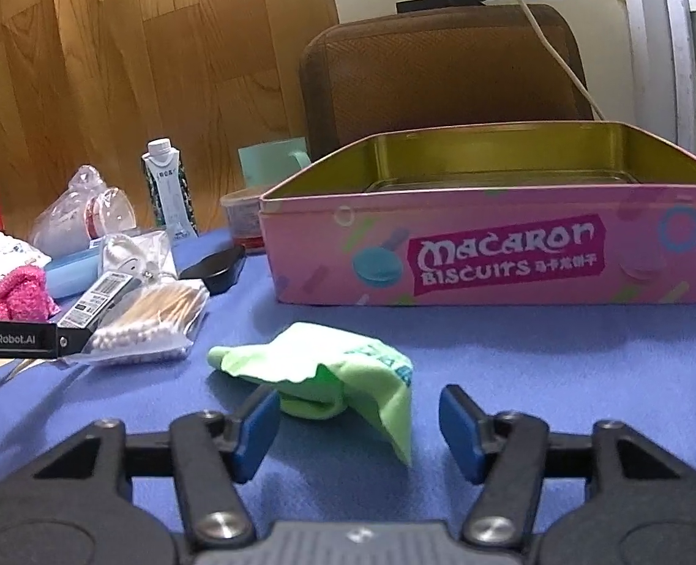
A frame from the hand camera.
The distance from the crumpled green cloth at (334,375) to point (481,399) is 7.7 centimetres.
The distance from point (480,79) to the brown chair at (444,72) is 4.5 centimetres.
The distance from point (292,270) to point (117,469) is 22.3 centimetres.
